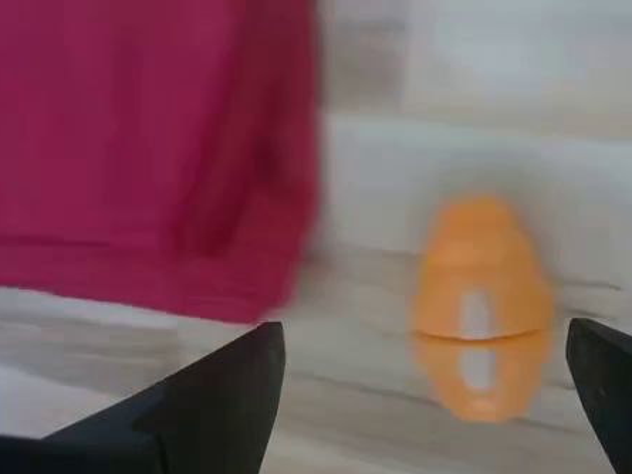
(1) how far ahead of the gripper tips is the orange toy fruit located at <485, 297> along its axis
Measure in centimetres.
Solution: Looks like 2.1 cm.
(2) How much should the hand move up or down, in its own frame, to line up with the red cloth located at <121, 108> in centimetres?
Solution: Around 4.8 cm up, I think.
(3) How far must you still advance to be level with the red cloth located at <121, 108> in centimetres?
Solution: 7.6 cm more.
